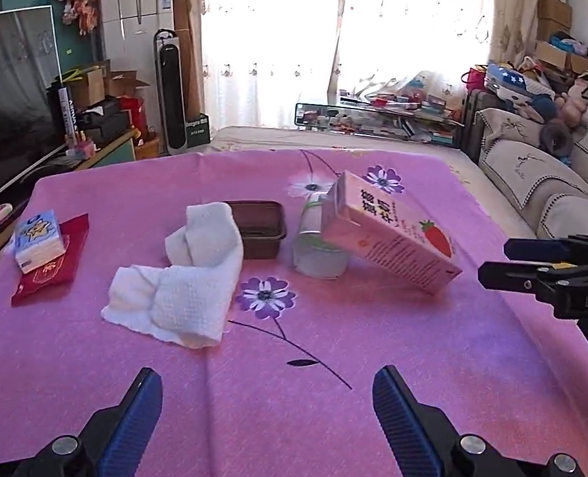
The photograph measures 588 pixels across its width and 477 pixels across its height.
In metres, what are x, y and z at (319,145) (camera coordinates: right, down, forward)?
(0.167, -0.595, 2.196)

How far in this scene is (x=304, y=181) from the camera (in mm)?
456

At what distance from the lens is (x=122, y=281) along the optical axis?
9.95 inches

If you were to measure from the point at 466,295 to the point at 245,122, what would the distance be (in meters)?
2.737

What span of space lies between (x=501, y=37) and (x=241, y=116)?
91.38 inches

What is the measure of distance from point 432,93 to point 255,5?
1544 millimetres

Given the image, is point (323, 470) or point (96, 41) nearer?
point (323, 470)

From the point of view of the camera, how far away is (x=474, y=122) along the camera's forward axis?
222.2 centimetres

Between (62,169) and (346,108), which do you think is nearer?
(62,169)

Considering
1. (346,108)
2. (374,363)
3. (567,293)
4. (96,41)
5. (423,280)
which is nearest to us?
(567,293)

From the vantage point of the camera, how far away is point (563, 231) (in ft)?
3.931

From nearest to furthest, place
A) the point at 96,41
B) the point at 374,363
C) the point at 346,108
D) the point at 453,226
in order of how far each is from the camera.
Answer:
the point at 374,363, the point at 453,226, the point at 96,41, the point at 346,108

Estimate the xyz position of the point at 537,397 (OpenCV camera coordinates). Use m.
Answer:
(0.191, 0.112, 0.204)

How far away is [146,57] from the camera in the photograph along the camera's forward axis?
2.015 meters

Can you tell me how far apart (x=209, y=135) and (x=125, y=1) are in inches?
49.07

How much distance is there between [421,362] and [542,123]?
7.919ft

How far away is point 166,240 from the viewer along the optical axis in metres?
0.306

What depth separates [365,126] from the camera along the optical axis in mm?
2473

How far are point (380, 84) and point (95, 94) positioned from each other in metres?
2.100

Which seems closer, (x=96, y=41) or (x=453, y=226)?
(x=453, y=226)

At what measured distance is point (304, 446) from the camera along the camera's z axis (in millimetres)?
177

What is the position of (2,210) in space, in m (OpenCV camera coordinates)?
(-1.120, -0.156, 1.033)

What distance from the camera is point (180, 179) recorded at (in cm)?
42.7
